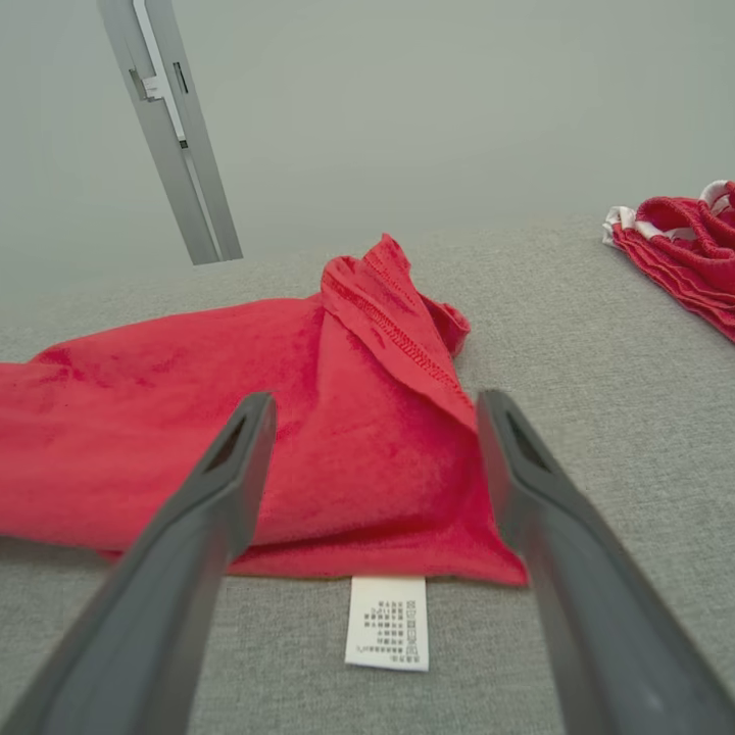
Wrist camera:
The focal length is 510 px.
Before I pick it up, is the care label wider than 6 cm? No.
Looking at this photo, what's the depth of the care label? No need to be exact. ~17 cm.
